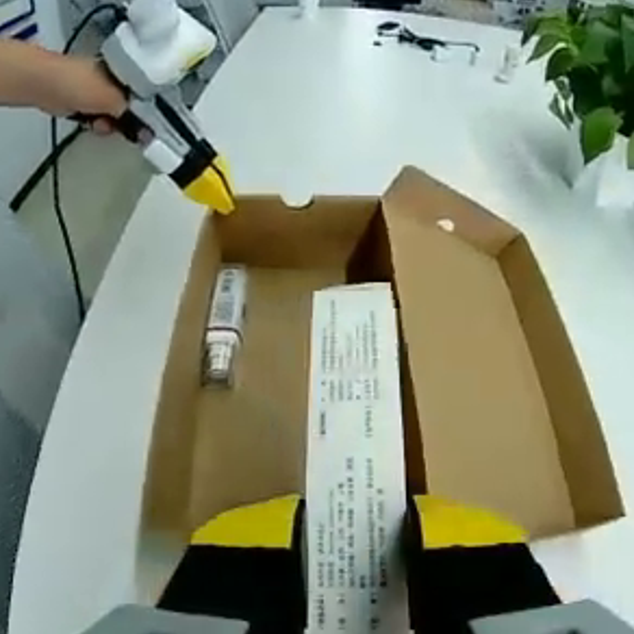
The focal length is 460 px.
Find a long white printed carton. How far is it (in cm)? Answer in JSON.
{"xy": [357, 450], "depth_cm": 12.1}
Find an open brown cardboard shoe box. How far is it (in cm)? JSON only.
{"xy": [498, 350], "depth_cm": 37.3}
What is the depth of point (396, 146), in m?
0.661
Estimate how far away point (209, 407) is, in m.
0.343
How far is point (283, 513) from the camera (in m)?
0.101
